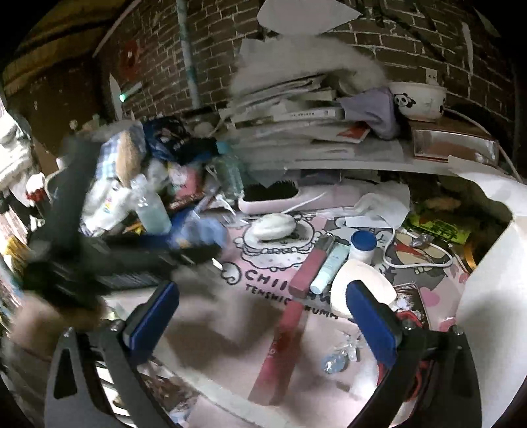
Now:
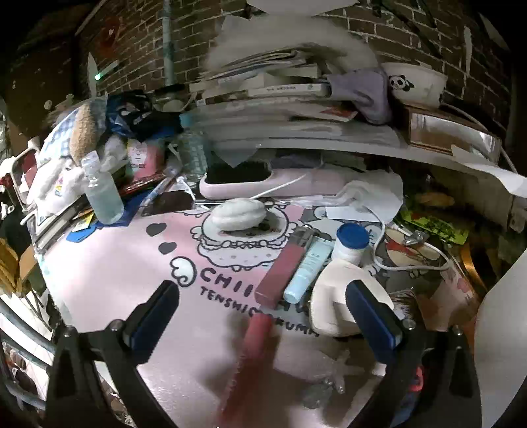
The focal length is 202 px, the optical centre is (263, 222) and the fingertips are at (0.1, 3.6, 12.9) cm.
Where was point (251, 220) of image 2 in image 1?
[284, 231]
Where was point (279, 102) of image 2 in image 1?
[301, 126]
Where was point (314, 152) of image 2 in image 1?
[333, 170]
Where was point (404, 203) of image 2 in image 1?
[413, 209]
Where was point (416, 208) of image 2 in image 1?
[426, 212]
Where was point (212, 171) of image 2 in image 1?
[249, 190]
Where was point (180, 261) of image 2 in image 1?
[227, 266]
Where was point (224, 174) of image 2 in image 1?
[259, 194]
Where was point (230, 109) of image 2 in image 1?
[259, 135]
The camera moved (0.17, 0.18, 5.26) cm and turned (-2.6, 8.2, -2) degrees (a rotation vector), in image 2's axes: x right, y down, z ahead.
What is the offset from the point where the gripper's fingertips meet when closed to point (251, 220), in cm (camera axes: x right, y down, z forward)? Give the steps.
Same point in image 1: (284, 231)
Lens distortion: small
Without the rotation = (284, 231) rotated by (2.6, -8.2, 2) degrees = (255, 222)
Parallax in x = 255 - 251 = 4 px, too small to triangulate
Depth ≈ 19.8 cm
Right of the camera = (x - centre x) · depth / focal length = (251 - 263) · 19.8 / 202 = -1.2 cm
Down from the camera = (y - centre y) · depth / focal length = (220 - 222) · 19.8 / 202 = -0.2 cm
From the fingertips = (right, down, depth) - fingertips = (-1.2, -0.2, 19.8) - (0.1, 3.6, 12.9) = (-1.3, -3.8, 6.9) cm
Would the fingertips close on that exact spot? no
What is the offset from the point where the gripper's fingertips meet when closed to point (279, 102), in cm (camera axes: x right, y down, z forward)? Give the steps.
Same point in image 1: (301, 126)
Lens distortion: too large to triangulate
Depth ≈ 26.3 cm
Right of the camera ≈ 2.4 cm
Down from the camera ≈ -18.0 cm
From the fingertips = (right, down, depth) - fingertips = (2.4, -18.0, 26.3) - (0.1, 3.6, 12.9) = (2.3, -21.6, 13.4) cm
Would the fingertips close on that exact spot? no
